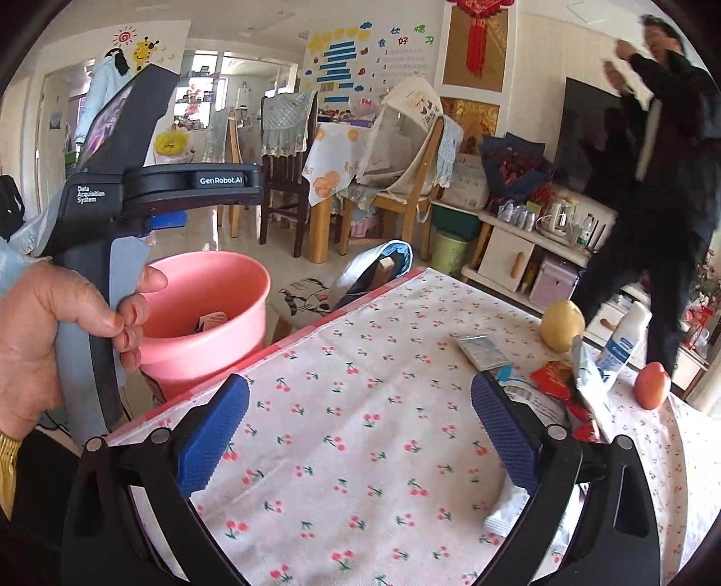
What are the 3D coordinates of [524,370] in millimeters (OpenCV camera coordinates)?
(219, 96, 320)

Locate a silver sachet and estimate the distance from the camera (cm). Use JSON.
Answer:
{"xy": [482, 352], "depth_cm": 32.7}

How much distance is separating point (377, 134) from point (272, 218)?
48.32 inches

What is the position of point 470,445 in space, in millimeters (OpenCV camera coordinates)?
(101, 136, 218)

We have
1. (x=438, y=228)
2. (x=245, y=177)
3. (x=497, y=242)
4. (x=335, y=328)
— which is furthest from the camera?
(x=438, y=228)

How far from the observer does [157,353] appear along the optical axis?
196 mm

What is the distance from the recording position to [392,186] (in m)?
1.35

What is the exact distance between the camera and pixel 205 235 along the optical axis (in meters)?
1.80

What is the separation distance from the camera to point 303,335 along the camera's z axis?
327 mm

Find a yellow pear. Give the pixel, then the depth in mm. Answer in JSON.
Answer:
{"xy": [561, 331], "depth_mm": 344}

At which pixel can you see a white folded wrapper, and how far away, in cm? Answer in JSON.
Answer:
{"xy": [507, 510], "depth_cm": 14.0}

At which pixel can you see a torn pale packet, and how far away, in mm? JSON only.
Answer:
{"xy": [586, 374], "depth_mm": 217}

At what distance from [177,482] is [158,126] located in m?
3.50

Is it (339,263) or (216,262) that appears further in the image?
(339,263)

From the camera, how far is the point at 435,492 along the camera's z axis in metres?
0.18

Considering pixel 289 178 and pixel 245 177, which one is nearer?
pixel 245 177

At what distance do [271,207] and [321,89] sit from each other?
4.734 feet

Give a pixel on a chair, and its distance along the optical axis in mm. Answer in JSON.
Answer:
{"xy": [374, 275], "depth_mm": 584}

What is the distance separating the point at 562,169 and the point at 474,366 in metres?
1.53

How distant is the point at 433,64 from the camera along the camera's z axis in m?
1.39

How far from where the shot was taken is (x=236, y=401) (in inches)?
3.73

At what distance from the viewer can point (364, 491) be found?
0.570ft

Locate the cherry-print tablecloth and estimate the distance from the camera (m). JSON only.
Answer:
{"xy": [361, 428], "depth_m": 0.225}
